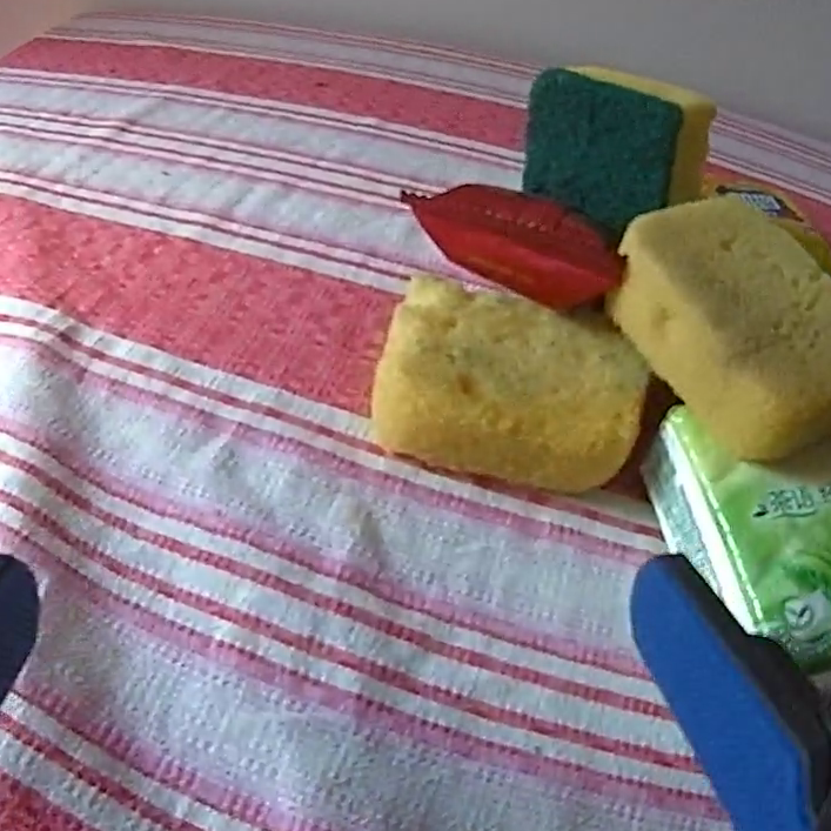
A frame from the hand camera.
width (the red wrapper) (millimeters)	25
